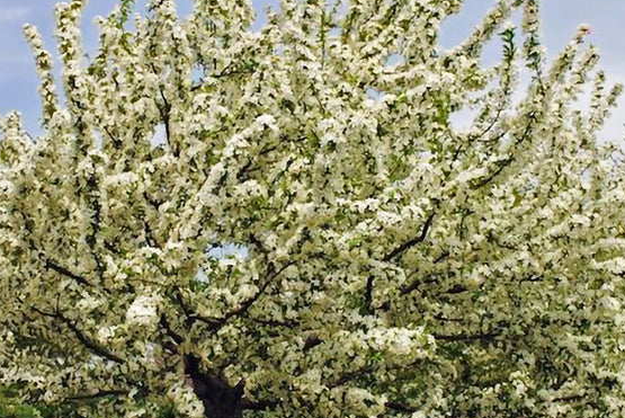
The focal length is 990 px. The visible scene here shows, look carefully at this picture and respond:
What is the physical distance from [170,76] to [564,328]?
12.8 ft

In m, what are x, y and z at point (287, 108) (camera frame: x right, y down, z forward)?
(-0.19, -0.75, 7.44)

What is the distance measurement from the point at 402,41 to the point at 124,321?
4260 mm

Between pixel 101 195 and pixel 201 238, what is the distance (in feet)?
2.67

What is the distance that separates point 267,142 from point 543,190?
252 cm

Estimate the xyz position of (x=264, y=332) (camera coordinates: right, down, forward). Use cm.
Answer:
(-39, 98, 787)

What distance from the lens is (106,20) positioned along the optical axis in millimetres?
8777

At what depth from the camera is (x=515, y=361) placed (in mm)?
8902

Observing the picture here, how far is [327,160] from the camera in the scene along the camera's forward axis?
7126 mm

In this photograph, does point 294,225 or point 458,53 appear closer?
point 294,225

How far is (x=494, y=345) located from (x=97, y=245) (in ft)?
11.9

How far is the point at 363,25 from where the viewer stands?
400 inches

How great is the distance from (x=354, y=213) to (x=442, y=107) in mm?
1285

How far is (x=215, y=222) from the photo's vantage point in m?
7.26

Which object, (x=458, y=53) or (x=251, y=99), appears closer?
(x=251, y=99)

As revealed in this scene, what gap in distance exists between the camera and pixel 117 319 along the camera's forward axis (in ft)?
24.4

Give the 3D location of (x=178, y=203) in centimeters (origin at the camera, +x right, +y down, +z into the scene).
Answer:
(-103, -4, 758)

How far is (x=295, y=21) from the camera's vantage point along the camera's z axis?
8.98m

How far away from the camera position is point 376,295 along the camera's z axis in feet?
26.5

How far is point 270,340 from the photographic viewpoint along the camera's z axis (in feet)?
25.8

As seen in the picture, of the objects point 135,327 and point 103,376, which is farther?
point 103,376
